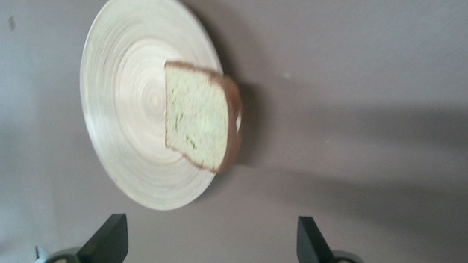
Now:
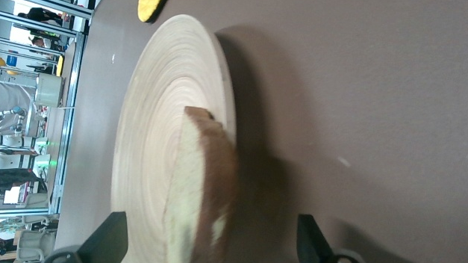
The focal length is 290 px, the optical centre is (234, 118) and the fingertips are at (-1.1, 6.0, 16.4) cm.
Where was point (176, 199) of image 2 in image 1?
[188, 122]
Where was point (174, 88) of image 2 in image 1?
[137, 48]
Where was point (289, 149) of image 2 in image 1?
[252, 76]
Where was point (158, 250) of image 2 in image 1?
[162, 170]
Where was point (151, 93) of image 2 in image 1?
[111, 55]
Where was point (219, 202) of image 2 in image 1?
[237, 109]
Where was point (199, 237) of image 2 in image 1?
[230, 129]
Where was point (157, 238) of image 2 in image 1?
[157, 163]
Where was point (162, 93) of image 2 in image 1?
[124, 54]
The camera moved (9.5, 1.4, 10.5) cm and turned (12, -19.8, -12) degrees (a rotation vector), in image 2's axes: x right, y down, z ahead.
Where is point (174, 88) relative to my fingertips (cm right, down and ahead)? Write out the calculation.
Same point in image 1: (137, 48)
Lens distortion: small
Corrected for the turn = (137, 48) rotated by (-12, 19.8, 12) degrees = (251, 105)
Disparity in x = 251 - 174 = 77 px
Pixels from centre = 251 - 234 = 17 px
Depth = (focal length · move right - pixels from centre · move ahead) / disparity = (290 · 9.5 - 17 · 10.5) / 77 = (2755 - 178.5) / 77 = 2576.5 / 77 = 33.5 cm
Right of the camera = (x - centre x) · depth / focal length = (174 - 234) · 33.5 / 290 = -6.9 cm
Down from the camera = (y - centre y) · depth / focal length = (88 - 118) · 33.5 / 290 = -3.5 cm
From the fingertips = (right, down, depth) - fingertips = (-6.9, -3.5, 33.5) - (-1.1, 6.0, 16.4) = (-5.8, -9.5, 17.1) cm
Between the fingers? no
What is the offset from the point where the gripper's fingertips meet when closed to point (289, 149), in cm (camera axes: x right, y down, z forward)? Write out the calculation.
Same point in image 1: (252, 76)
Lens distortion: small
Corrected for the turn = (252, 76) rotated by (-12, 19.8, 12) degrees = (361, 152)
Disparity in x = 361 - 289 = 72 px
Pixels from centre = 361 - 234 = 127 px
Depth = (focal length · move right - pixels from centre · move ahead) / disparity = (290 · 9.5 - 127 · 10.5) / 72 = (2755 - 1333.5) / 72 = 1421.5 / 72 = 19.7 cm
Right of the camera = (x - centre x) · depth / focal length = (289 - 234) · 19.7 / 290 = 3.7 cm
Down from the camera = (y - centre y) · depth / focal length = (149 - 118) · 19.7 / 290 = 2.1 cm
From the fingertips = (right, down, depth) - fingertips = (3.7, 2.1, 19.7) - (-1.1, 6.0, 16.4) = (4.8, -3.9, 3.3) cm
Between the fingers? no
